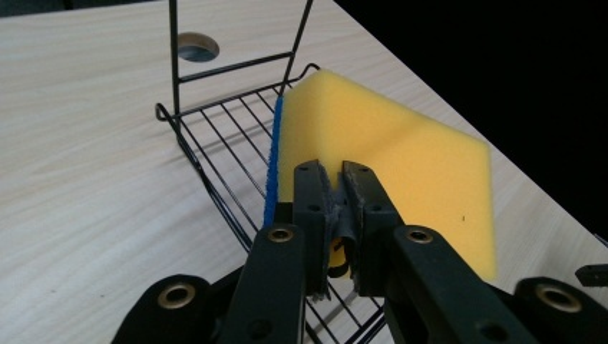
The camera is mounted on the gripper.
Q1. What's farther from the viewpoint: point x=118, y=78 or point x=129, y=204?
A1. Point x=118, y=78 is further away.

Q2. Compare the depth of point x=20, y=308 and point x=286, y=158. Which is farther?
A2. That's point x=20, y=308.

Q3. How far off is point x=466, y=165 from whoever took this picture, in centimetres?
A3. 17.4 centimetres.

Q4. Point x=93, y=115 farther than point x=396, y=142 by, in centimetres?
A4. 10.1 centimetres farther.

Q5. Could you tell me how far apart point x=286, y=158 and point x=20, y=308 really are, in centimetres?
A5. The distance is about 17.2 centimetres.

